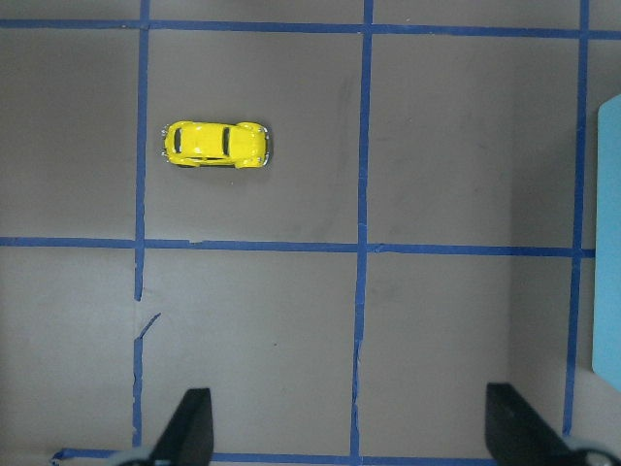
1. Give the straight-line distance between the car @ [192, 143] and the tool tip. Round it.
~0.37 m
